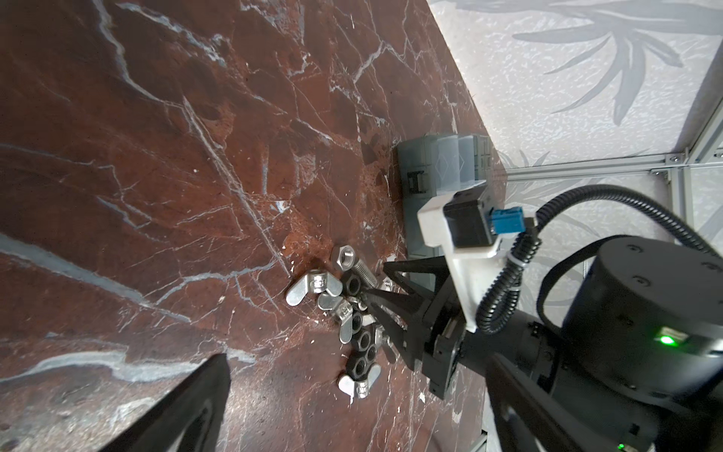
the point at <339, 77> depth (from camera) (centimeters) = 25.9
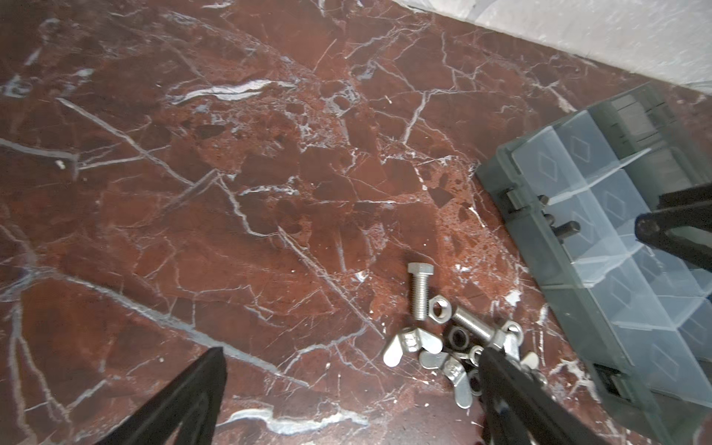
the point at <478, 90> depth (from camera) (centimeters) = 34.3
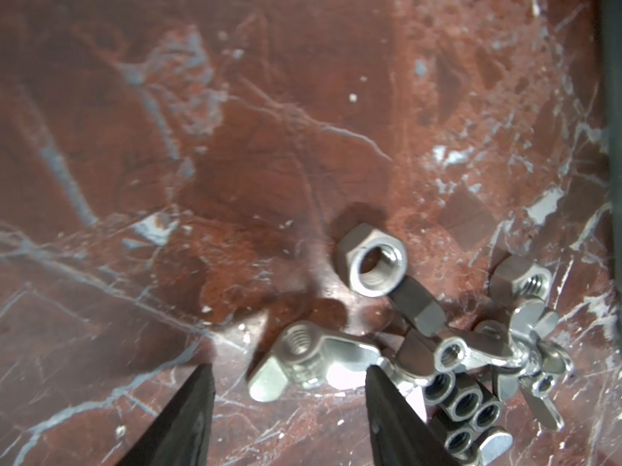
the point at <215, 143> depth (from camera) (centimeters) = 8.1
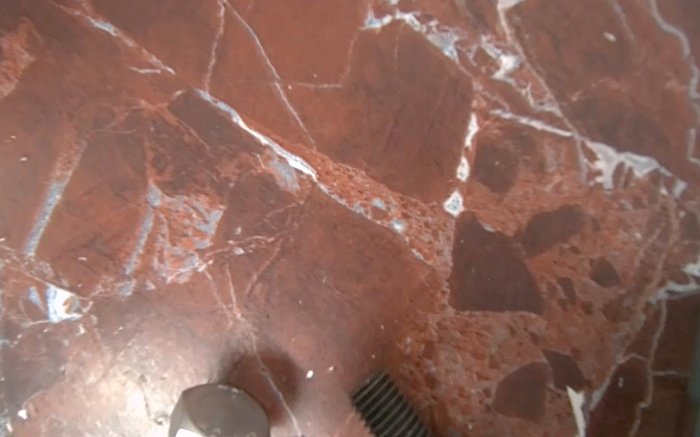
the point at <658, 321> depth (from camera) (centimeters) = 11.3
